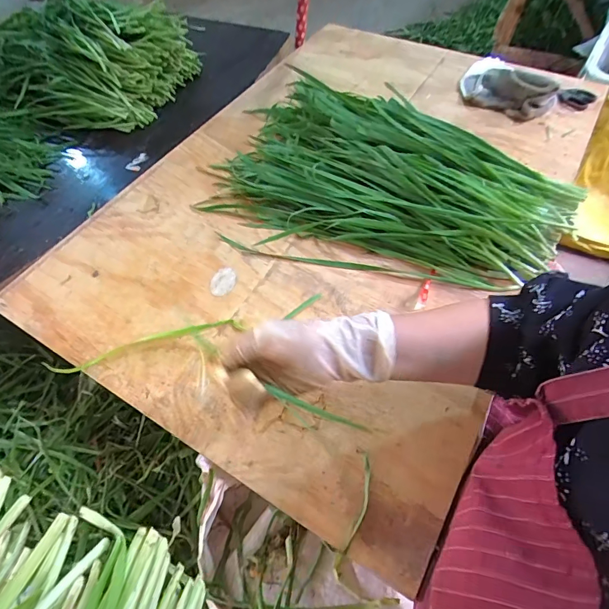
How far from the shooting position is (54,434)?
2.150 feet

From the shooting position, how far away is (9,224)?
0.644 metres

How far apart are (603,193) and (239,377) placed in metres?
1.386

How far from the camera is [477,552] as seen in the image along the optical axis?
239 millimetres

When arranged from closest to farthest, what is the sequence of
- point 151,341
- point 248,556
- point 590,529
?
point 590,529
point 248,556
point 151,341

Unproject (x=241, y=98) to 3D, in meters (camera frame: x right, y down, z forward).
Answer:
(-0.123, -0.403, 0.781)

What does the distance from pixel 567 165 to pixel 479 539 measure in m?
0.645

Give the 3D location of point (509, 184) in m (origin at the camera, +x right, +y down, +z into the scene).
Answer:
(0.276, -0.161, 0.539)

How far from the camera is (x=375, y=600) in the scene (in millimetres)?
380

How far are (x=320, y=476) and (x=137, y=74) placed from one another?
2.519 feet

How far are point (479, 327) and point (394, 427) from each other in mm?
140

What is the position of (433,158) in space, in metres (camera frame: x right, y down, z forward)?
(0.182, -0.205, 0.564)

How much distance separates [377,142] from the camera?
23.10 inches

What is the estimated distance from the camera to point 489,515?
250mm

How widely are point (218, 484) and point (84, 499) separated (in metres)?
0.293

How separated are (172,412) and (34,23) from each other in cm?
89.1

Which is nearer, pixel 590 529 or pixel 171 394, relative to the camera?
pixel 590 529

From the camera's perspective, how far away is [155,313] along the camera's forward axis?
0.512 metres

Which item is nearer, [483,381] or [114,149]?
[483,381]

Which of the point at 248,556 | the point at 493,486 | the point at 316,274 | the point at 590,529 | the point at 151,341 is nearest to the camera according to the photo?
the point at 590,529

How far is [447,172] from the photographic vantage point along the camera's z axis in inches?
21.37

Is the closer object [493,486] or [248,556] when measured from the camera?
[493,486]

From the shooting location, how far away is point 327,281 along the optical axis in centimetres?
53.1
